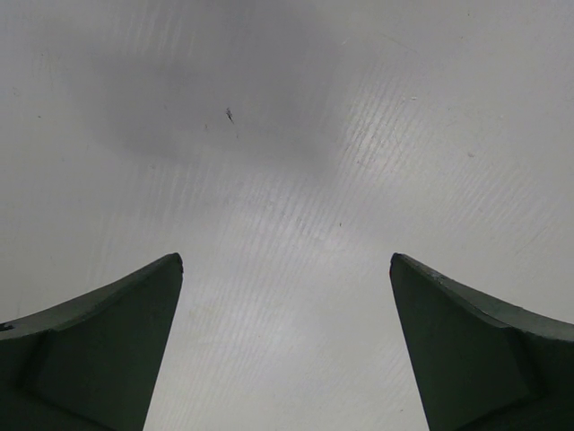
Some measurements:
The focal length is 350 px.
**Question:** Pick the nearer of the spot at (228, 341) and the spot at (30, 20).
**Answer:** spot at (30, 20)

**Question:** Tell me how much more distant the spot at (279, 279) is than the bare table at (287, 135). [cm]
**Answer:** 4.1

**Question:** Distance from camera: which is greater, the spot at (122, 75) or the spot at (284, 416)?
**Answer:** spot at (284, 416)

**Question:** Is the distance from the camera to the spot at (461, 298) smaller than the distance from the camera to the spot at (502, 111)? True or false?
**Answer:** true

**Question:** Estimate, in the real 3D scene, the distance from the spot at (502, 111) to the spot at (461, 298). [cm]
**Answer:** 13.9

